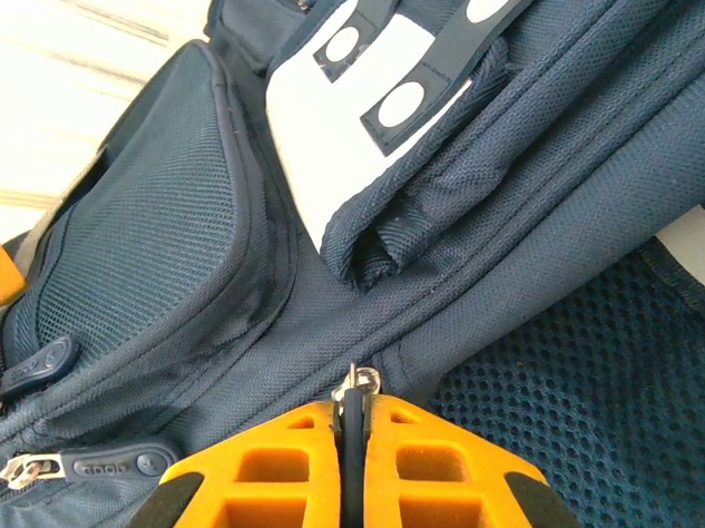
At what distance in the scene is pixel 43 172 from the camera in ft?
2.15

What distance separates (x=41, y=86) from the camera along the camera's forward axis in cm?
59.2

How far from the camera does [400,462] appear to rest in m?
0.07

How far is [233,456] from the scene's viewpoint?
0.07m

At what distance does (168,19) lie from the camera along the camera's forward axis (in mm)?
613

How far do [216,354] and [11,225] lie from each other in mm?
743

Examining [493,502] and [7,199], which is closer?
[493,502]

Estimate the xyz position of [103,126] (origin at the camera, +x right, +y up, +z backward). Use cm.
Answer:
(-37.7, 20.8, -65.5)

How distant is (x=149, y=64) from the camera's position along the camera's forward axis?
2.085 feet

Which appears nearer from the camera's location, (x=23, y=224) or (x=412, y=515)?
(x=412, y=515)

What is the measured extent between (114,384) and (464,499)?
0.357 ft

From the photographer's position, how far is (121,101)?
0.65 metres

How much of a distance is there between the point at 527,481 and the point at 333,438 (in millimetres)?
31

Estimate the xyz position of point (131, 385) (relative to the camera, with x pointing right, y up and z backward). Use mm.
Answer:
(-65, -36, -128)

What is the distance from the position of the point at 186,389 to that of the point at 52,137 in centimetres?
67.2

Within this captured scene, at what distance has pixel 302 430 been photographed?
0.248 ft

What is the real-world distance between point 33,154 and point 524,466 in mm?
777

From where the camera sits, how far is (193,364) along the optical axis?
0.422 ft

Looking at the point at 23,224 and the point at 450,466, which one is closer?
the point at 450,466

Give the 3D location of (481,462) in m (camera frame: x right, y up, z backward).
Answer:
(0.020, -0.030, -0.065)
